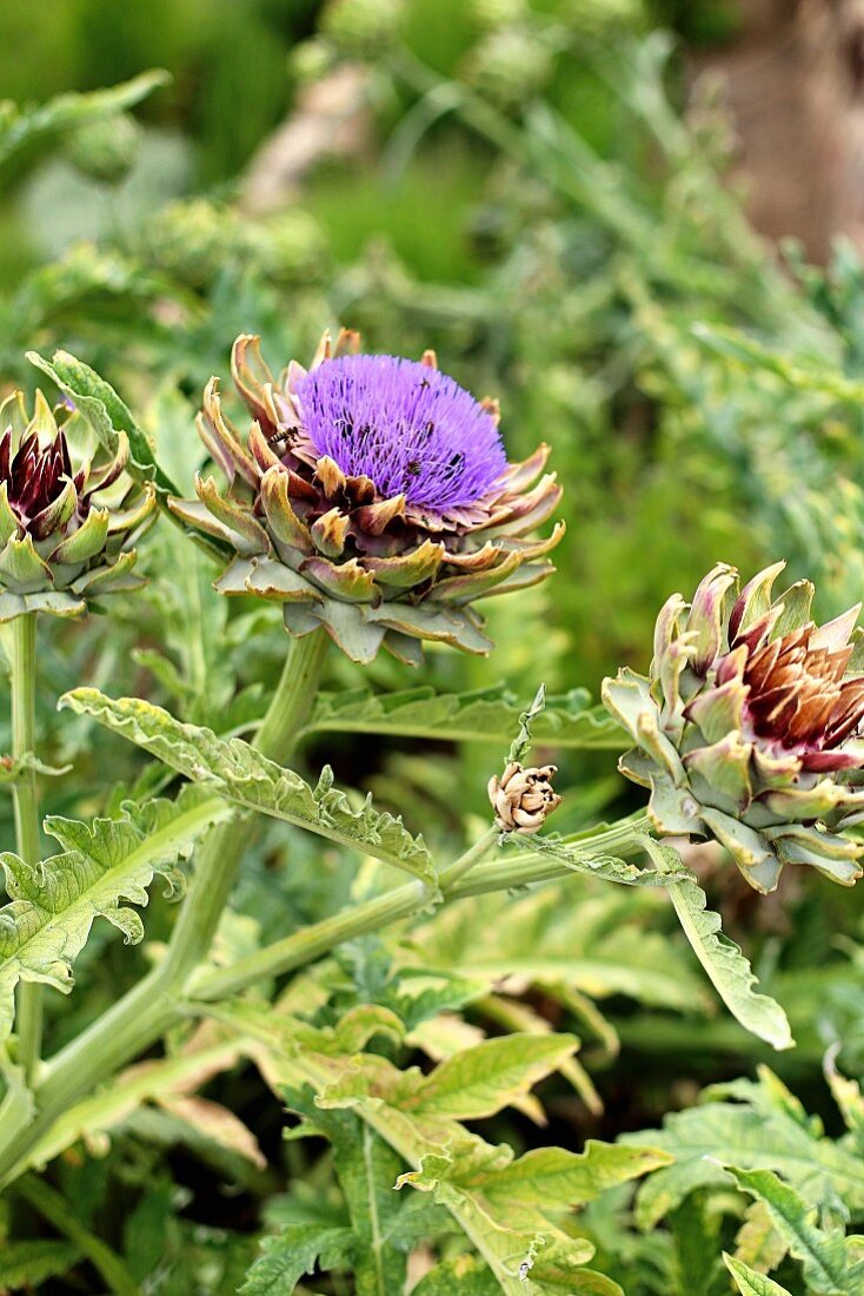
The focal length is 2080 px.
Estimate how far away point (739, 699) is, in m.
0.597
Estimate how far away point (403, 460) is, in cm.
65.5
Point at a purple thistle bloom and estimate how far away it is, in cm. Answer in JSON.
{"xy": [401, 430], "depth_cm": 65.8}
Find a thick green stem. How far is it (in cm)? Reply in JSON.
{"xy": [27, 806], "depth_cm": 69.2}
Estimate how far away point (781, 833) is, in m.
0.606
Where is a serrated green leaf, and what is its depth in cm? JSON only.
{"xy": [258, 779], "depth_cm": 61.2}
